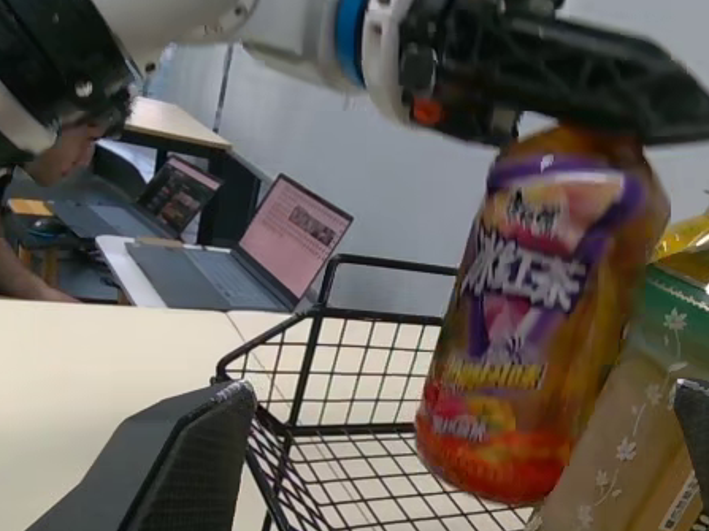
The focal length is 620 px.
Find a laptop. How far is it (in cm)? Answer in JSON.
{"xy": [295, 232], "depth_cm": 120.1}
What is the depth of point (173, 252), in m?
1.26
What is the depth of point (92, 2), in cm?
21.9
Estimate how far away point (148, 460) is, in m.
0.07
